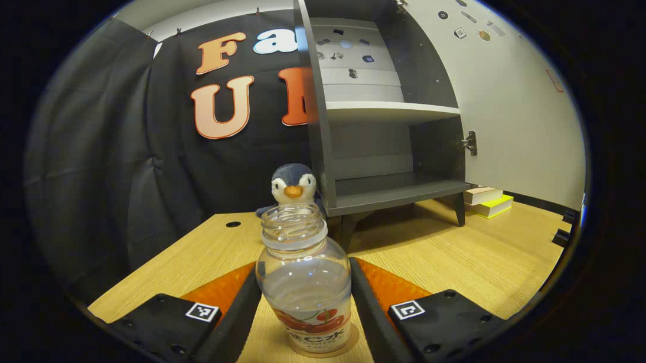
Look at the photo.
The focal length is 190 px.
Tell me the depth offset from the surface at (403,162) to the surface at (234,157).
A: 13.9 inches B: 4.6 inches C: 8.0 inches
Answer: B
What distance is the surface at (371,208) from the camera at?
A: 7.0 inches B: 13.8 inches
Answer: B
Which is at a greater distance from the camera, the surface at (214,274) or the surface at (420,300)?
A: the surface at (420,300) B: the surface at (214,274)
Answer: B
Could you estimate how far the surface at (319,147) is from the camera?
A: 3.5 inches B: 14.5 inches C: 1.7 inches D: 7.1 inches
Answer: B
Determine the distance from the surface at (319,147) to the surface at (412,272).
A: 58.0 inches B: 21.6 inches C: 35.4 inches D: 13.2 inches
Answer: D
